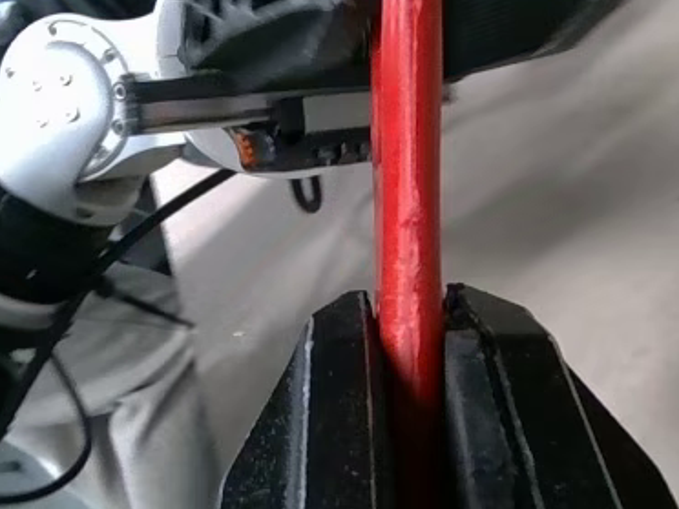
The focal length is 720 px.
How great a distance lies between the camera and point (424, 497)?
0.074m

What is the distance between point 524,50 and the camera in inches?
3.80

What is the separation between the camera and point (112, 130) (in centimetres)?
23.2

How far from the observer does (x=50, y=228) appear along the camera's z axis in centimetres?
26.1

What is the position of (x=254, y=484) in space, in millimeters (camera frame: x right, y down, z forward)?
(-8, 20, 65)

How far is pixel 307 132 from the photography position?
15.7cm

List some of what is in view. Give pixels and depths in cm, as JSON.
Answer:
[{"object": "red bottle opener", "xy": [411, 172], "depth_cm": 7.7}]

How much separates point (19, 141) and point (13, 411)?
120 mm

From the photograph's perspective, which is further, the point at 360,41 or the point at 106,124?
the point at 106,124

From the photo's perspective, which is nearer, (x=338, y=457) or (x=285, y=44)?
(x=338, y=457)

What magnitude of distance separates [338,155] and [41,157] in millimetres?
122

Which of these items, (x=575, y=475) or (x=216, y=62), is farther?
(x=216, y=62)

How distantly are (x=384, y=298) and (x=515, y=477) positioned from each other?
0.024 meters

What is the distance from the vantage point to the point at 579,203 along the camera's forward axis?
26.0 cm

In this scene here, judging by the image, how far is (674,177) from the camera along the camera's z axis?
241 millimetres

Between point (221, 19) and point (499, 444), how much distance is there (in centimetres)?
8.3

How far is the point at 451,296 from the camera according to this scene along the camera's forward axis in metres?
0.090

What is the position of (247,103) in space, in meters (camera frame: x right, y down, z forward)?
(-0.018, -0.029, 0.139)
